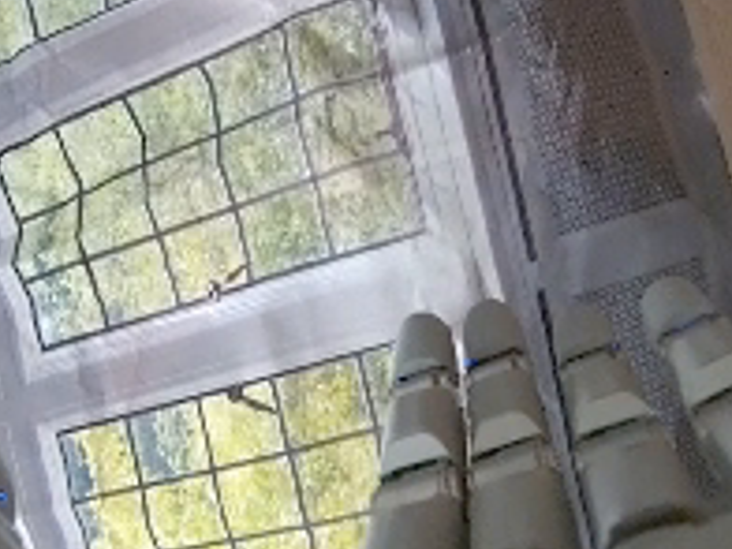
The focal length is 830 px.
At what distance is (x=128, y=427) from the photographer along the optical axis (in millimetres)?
673

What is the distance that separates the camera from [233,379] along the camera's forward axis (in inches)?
25.06

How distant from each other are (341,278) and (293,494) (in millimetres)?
156

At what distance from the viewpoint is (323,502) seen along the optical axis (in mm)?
611

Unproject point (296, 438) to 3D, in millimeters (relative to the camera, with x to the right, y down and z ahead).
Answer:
(-51, 116, 618)

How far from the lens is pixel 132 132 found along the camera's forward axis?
2.187 feet

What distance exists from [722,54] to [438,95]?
0.18 metres

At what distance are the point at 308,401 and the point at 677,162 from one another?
12.26 inches

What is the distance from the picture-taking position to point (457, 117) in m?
0.59

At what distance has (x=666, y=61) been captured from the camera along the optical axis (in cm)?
62.1

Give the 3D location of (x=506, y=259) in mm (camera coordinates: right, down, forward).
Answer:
(99, -7, 586)

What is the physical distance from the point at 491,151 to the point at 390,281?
10.9 centimetres

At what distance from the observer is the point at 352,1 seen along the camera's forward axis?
1.996 feet

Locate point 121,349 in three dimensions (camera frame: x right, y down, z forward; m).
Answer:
(-0.197, 0.058, 0.675)

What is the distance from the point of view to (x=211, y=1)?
24.98 inches

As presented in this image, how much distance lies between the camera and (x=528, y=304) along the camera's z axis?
23.02 inches
